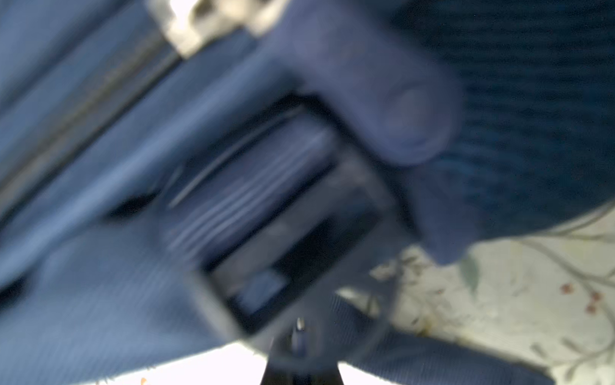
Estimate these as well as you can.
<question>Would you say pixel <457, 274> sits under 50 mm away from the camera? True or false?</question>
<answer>False.</answer>
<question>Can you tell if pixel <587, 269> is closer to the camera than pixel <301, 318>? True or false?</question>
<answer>False.</answer>
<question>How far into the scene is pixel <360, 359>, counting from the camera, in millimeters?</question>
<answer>116 mm.</answer>
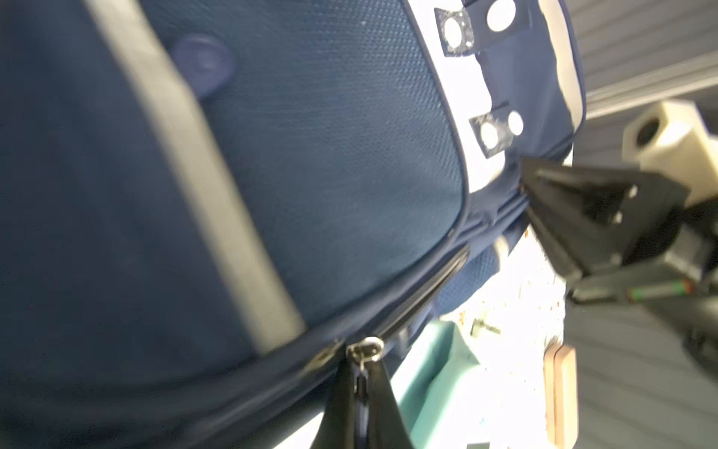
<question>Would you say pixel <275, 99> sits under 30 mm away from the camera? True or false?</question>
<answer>False.</answer>
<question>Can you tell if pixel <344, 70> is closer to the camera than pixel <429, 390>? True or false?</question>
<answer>True.</answer>
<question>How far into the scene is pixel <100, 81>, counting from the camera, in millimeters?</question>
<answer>51 mm.</answer>
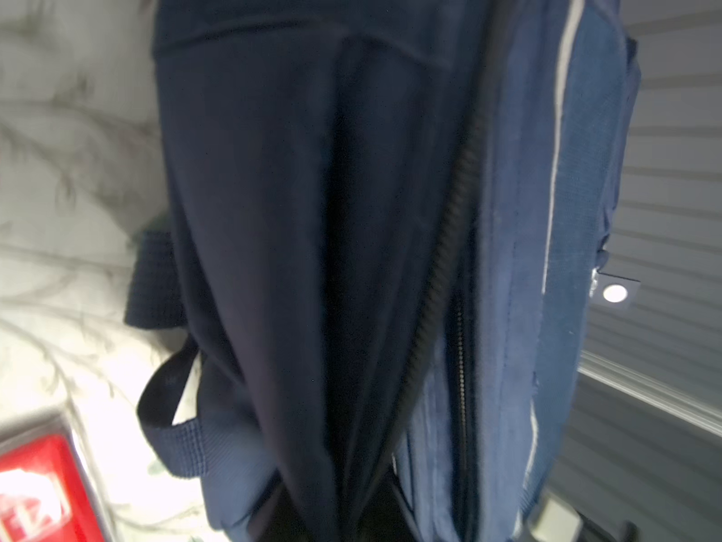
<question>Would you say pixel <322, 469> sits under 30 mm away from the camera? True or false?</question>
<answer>False.</answer>
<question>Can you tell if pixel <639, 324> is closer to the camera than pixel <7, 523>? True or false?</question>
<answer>False.</answer>
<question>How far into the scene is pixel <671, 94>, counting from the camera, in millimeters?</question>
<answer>372 mm.</answer>
